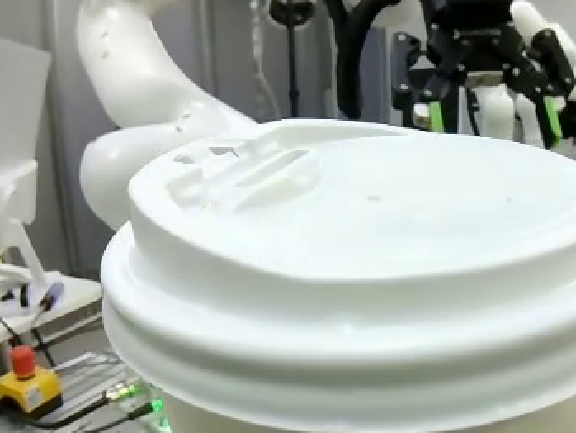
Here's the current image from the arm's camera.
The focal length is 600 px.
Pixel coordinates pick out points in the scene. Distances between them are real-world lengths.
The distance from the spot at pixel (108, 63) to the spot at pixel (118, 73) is 2.7 cm.
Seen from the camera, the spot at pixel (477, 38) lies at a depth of 45.0 cm.
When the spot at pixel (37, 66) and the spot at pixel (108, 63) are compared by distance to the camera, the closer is the spot at pixel (108, 63).
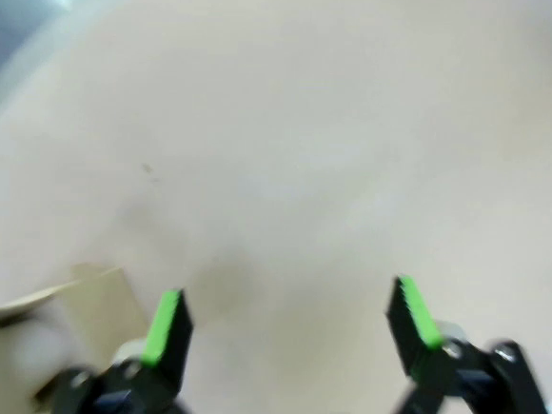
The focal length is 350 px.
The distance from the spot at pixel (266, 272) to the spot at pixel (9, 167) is 29.3 cm.
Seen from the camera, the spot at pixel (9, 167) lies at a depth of 29.0 cm.
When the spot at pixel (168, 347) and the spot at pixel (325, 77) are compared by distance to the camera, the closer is the spot at pixel (168, 347).
